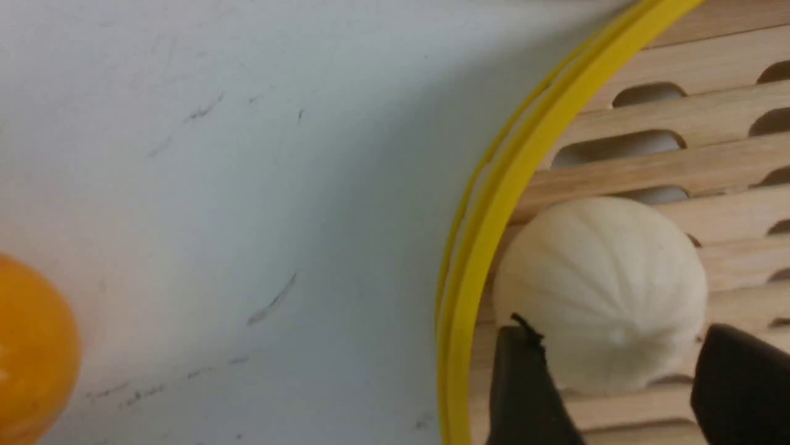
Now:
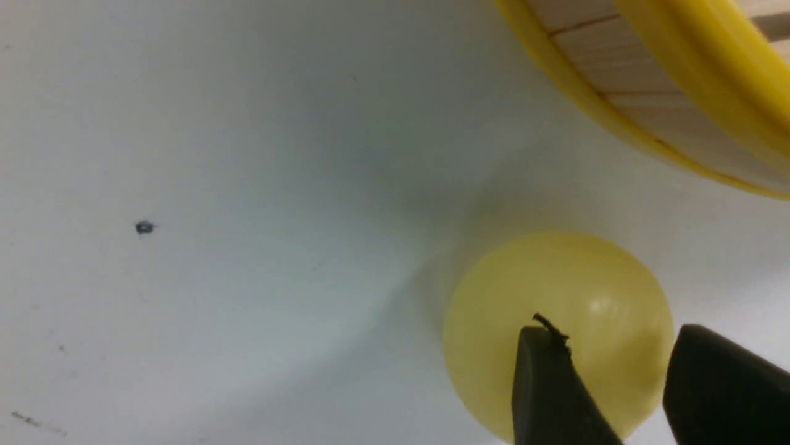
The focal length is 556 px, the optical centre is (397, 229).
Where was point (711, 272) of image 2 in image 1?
out of view
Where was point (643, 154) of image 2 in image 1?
out of view
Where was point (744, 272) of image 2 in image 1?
out of view
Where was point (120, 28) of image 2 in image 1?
out of view
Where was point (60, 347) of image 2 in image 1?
out of view
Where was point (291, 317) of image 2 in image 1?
out of view
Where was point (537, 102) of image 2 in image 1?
out of view
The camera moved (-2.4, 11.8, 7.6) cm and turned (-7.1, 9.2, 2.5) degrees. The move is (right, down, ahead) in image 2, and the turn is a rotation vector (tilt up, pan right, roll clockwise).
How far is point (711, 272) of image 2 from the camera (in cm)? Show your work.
In image 1: out of view, so can't triangulate
Depth by eye ≈ 15.8 cm
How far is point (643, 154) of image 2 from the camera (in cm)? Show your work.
In image 1: out of view, so can't triangulate
Depth by eye ≈ 14.9 cm
